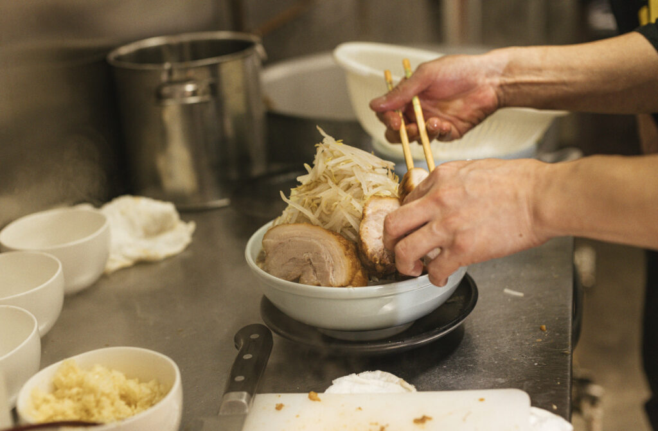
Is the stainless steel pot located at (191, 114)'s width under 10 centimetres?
no
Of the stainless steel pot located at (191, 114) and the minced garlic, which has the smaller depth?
minced garlic
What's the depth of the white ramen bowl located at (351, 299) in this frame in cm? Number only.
87.9
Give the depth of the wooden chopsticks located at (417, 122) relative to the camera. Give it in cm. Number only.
106.1
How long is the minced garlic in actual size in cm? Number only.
11.5
